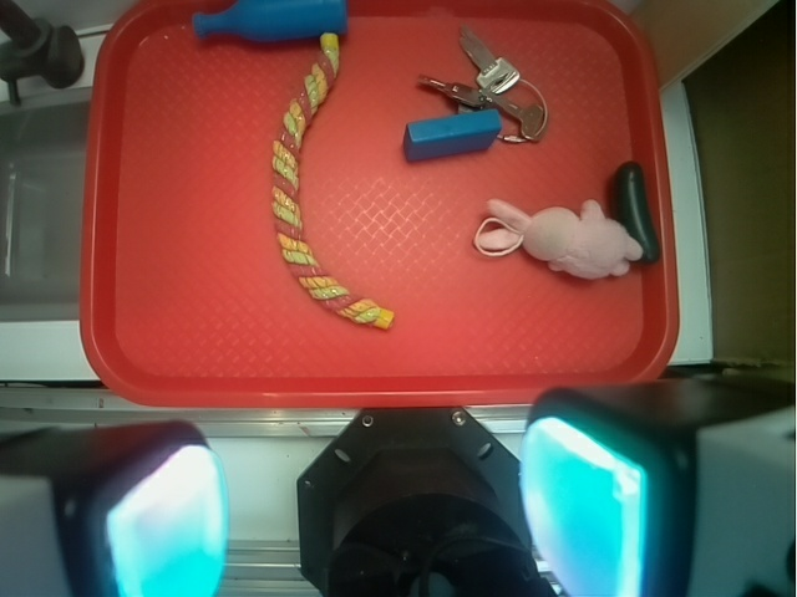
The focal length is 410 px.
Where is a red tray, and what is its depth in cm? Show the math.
Pixel: (375, 374)
Edge pixels: (86, 203), (669, 203)
Apparent size = 669 - 86 = 583 px
Physical size ~ 40.9 cm
Distance = focal length * physical size / apparent size = 410 * 40.9 / 583 = 28.8 cm
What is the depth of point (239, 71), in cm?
29.2
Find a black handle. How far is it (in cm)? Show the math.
Pixel: (635, 209)
Edge pixels: (622, 166), (644, 261)
Apparent size = sqrt((644 - 622)**2 + (261 - 166)**2) = 98 px
Physical size ~ 6.8 cm
Distance = focal length * physical size / apparent size = 410 * 6.8 / 98 = 28.4 cm
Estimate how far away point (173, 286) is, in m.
0.28
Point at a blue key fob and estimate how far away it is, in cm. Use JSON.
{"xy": [451, 136], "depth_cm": 26.2}
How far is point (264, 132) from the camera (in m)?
0.29
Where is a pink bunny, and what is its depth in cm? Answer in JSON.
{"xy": [567, 238], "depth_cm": 25.6}
